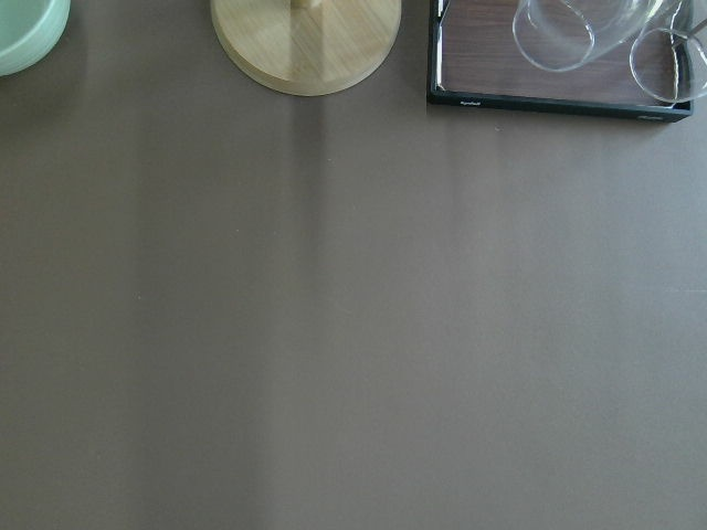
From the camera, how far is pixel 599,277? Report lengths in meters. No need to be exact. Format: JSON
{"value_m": 0.40}
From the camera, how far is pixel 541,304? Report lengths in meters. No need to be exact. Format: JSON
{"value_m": 0.39}
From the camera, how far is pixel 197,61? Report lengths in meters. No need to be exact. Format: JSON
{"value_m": 0.40}
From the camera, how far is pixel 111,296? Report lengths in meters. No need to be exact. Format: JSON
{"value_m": 0.37}
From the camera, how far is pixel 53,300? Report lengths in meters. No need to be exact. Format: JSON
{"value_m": 0.37}
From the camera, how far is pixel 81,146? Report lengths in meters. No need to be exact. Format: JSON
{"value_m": 0.38}
